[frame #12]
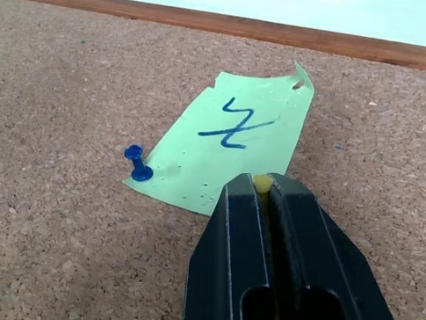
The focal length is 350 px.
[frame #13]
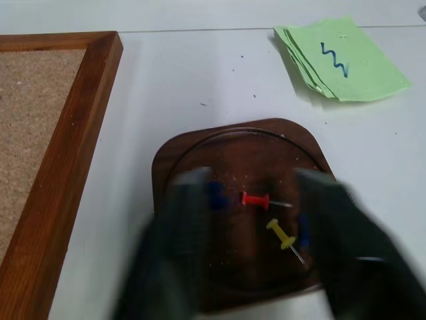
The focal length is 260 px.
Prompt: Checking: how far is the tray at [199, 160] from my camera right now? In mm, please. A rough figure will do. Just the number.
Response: 144

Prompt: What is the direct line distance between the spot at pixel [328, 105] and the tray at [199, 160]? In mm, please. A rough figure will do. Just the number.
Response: 100

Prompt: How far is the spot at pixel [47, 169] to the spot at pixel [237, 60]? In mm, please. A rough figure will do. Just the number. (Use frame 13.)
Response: 152

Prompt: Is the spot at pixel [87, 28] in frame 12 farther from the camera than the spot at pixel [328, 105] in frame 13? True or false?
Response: True.

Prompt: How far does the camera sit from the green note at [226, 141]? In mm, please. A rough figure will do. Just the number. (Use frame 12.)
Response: 130

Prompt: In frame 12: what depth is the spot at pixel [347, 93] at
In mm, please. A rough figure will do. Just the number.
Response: 147

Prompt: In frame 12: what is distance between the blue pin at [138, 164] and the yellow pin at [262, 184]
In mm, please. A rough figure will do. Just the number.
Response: 46

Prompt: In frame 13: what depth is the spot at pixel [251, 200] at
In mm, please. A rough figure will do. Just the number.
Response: 132

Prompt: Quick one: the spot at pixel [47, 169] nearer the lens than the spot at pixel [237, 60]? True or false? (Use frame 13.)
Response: True.

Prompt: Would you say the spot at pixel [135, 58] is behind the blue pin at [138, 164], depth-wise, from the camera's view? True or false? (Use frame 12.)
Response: True.

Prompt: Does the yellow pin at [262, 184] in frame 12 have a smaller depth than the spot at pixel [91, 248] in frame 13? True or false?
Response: True.

